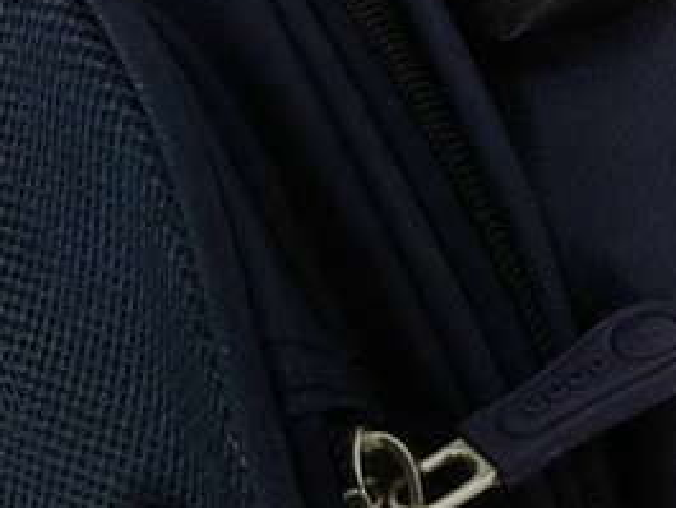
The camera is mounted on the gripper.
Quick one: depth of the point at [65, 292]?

It's roughly 105 millimeters from the lens.

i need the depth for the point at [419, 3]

110 millimeters.

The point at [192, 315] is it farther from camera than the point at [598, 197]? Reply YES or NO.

NO

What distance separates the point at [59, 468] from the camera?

107 millimeters, roughly.

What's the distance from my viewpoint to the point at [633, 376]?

Roughly 97 millimeters from the viewpoint.

